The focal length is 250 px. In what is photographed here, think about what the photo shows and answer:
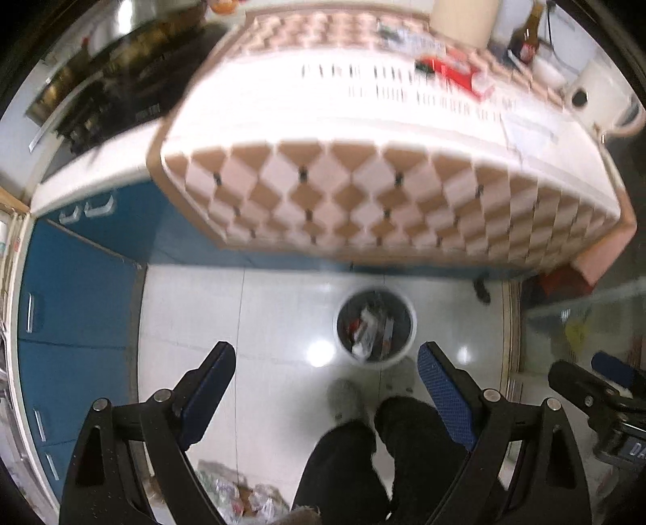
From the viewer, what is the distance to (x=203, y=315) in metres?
0.963

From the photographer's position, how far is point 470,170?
0.239m

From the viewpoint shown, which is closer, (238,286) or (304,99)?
(304,99)

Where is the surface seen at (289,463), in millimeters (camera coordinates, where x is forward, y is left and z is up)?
(787, 147, -784)

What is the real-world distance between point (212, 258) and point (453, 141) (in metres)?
0.796

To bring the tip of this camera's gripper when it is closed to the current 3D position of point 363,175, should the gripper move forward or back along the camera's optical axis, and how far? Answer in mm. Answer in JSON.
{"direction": "forward", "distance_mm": 146}

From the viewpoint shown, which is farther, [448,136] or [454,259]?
[454,259]

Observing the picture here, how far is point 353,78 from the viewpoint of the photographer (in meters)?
0.252

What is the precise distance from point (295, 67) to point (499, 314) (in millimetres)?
1130

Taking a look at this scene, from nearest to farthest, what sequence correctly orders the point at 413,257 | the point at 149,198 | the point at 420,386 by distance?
the point at 149,198 → the point at 413,257 → the point at 420,386

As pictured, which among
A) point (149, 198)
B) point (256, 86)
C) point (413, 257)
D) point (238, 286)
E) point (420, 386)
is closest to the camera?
point (256, 86)

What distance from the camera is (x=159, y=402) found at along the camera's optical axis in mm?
64

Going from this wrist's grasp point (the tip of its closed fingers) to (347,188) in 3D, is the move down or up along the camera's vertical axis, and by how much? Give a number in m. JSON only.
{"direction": "up", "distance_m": 0.144}

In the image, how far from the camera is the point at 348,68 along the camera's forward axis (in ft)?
0.854

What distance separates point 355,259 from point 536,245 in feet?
1.330

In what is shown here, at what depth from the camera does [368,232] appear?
40.2 cm

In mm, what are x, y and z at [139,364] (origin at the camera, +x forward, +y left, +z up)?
(914, 936, -456)

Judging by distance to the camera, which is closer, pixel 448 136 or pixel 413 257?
pixel 448 136

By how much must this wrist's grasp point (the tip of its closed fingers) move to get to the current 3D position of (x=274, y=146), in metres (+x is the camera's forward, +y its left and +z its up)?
(0.111, 0.056, 0.174)

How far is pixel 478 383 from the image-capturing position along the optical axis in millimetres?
823

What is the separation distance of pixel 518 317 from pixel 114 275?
1777 millimetres

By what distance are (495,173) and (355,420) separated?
819mm

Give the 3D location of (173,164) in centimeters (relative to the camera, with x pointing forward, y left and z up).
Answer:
(25.5, 19.9, 14.3)

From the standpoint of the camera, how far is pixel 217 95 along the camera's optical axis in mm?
260

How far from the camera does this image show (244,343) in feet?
3.038

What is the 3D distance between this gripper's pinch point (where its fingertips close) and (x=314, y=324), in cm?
81.9

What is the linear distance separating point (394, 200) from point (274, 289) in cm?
74.1
